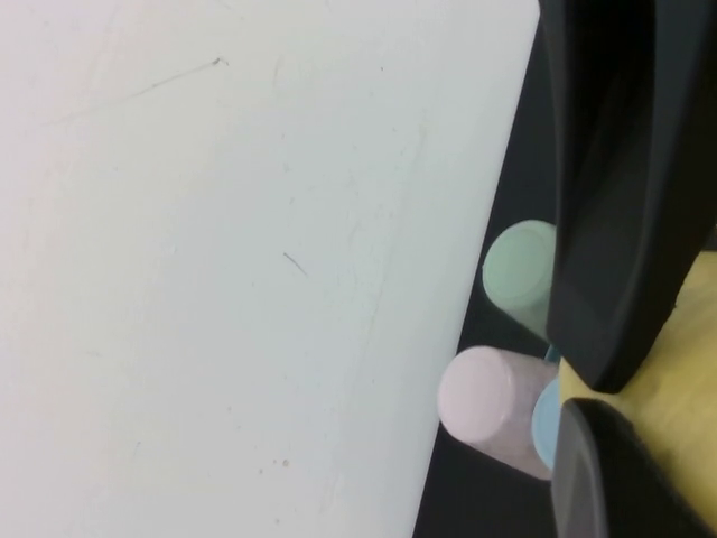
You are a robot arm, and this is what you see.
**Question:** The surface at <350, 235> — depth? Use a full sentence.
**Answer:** The camera sees the surface at <350, 235> at a depth of 53.5 centimetres.

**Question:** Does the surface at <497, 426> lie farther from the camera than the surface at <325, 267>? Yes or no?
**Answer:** No

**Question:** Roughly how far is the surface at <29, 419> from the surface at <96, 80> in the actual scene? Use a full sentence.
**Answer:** The distance of the surface at <29, 419> from the surface at <96, 80> is about 20.2 centimetres.

